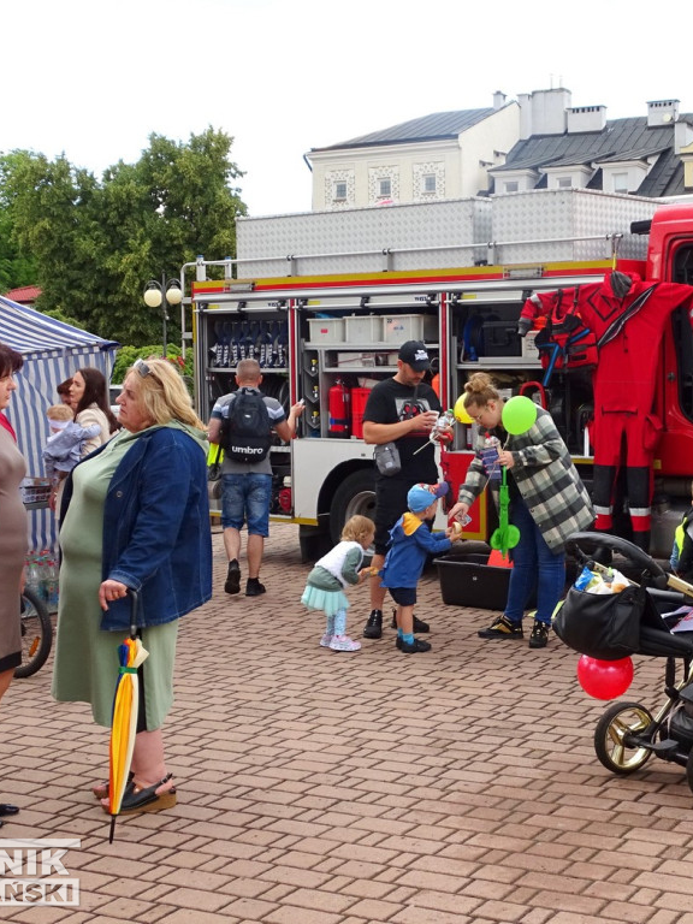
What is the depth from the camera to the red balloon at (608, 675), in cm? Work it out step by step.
Edges: (576, 676), (633, 676)
Actual size parallel to the image plane ≈ 23.9 cm
Size in pixels = 633 − 576 = 57 px
Focal length ≈ 1370 px
Depth = focal length × actual size / size in pixels = 1370 × 23.9 / 57 = 574.4 cm
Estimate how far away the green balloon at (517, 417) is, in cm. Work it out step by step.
Edges: (519, 395), (519, 435)
Actual size parallel to the image plane ≈ 25.6 cm
Size in pixels = 435 − 395 = 40 px
Depth = focal length × actual size / size in pixels = 1370 × 25.6 / 40 = 876.8 cm
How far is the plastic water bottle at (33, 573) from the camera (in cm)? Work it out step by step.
Edges: (42, 554), (41, 597)
Actual size parallel to the image plane ≈ 29.0 cm
Size in pixels = √((42 − 41)² + (597 − 554)²) = 43 px
Depth = focal length × actual size / size in pixels = 1370 × 29.0 / 43 = 924.0 cm
